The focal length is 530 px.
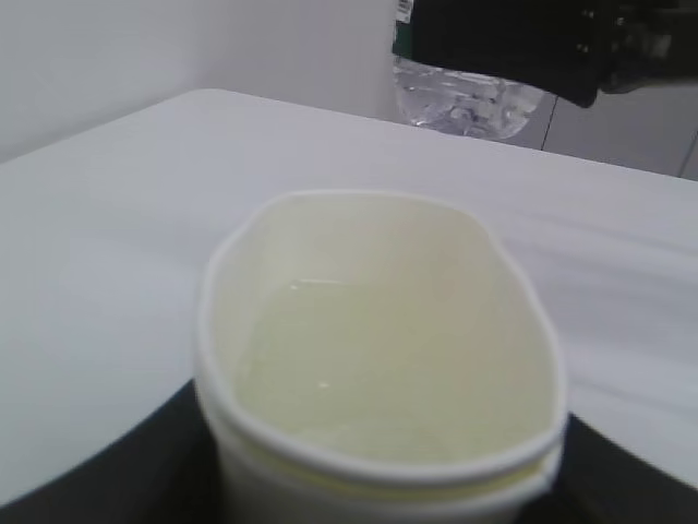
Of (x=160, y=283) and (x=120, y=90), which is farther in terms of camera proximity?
(x=120, y=90)

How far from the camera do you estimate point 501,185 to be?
459mm

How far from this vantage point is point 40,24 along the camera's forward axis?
1.390ft

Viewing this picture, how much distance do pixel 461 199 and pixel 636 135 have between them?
1147mm

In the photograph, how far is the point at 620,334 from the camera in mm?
303

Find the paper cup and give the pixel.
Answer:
(382, 348)

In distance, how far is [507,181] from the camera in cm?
46.7

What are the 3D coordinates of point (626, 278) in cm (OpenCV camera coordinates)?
(18.1, 2.3, 35.4)

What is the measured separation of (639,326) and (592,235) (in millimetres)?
105

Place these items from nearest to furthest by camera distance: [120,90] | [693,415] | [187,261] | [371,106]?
1. [693,415]
2. [187,261]
3. [120,90]
4. [371,106]

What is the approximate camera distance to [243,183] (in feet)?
1.37

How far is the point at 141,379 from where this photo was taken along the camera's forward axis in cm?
24.0

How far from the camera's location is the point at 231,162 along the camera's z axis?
45.3 centimetres

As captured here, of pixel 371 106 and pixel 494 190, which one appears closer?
pixel 494 190

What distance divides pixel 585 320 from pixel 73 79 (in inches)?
17.56

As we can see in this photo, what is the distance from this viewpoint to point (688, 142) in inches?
52.68

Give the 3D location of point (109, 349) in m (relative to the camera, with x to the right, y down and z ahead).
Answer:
(-0.112, 0.050, 0.254)

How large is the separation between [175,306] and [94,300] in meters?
0.04
